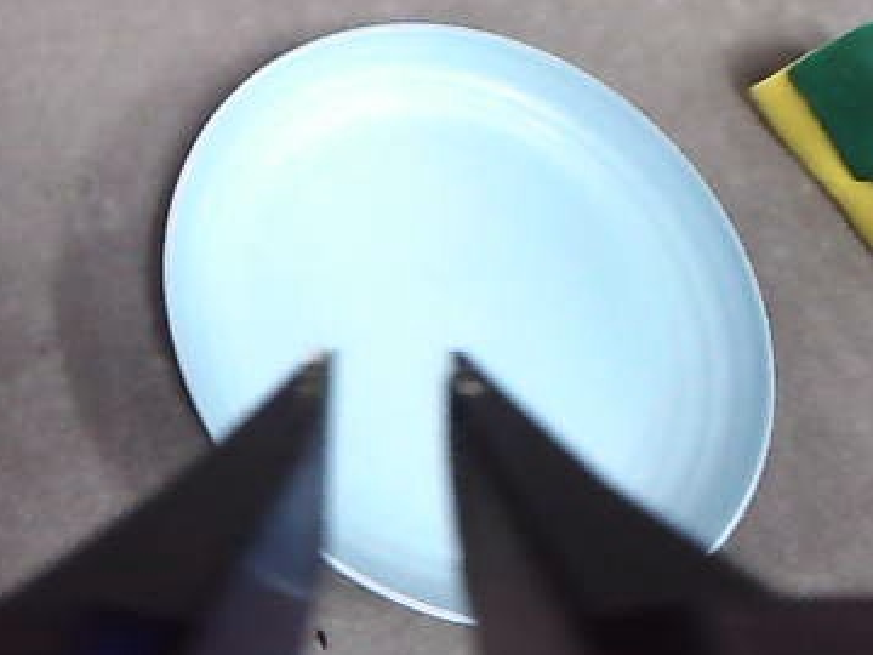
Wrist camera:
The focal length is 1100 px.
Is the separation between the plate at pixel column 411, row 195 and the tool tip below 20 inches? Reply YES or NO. YES.
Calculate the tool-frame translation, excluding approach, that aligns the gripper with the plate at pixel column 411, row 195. Right by 0.3 inches / down by 2.7 inches.
